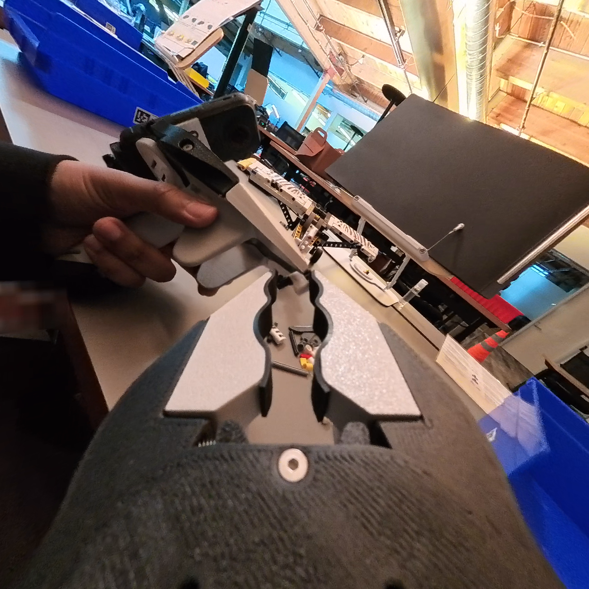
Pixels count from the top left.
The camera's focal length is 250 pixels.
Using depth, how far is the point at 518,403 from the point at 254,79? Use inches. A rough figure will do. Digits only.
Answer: 128
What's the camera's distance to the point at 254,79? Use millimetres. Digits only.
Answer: 2503
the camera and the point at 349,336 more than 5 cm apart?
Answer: yes
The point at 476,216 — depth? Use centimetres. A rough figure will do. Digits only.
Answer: 48
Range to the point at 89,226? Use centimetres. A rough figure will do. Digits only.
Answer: 17
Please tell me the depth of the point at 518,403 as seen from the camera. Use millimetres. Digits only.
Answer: 295
